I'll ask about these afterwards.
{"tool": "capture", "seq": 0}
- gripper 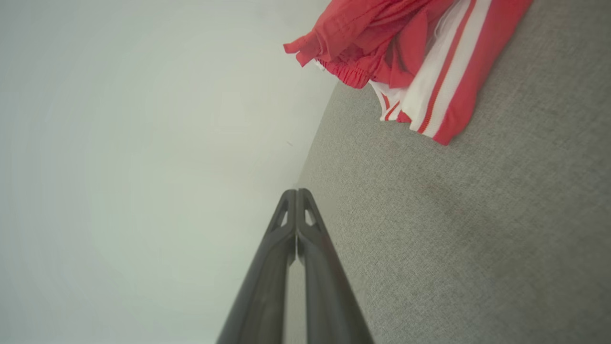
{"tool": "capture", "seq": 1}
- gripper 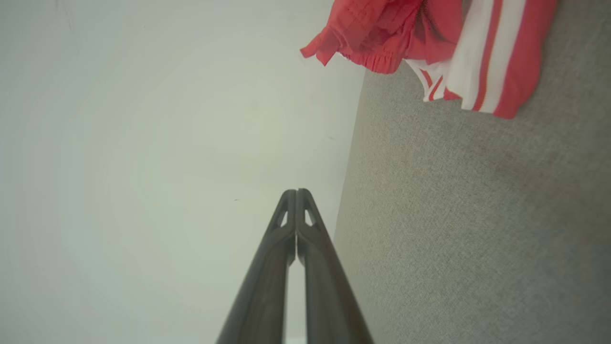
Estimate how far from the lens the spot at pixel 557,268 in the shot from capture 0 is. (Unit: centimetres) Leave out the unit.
9.9
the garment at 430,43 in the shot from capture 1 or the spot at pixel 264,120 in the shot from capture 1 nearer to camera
garment at 430,43 in the shot from capture 1
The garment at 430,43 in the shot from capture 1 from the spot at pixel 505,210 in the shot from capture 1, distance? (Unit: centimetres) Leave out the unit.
11.1
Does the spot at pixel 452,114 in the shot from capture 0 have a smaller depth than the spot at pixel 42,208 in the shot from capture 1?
Yep
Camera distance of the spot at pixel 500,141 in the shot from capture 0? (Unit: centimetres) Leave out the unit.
13.1
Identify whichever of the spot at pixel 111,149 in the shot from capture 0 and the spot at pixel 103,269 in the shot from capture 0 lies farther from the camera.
spot at pixel 103,269 in the shot from capture 0
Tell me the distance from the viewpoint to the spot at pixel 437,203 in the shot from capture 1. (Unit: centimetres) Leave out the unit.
18.9
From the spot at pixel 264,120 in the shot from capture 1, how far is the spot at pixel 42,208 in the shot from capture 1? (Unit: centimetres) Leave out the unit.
61.3
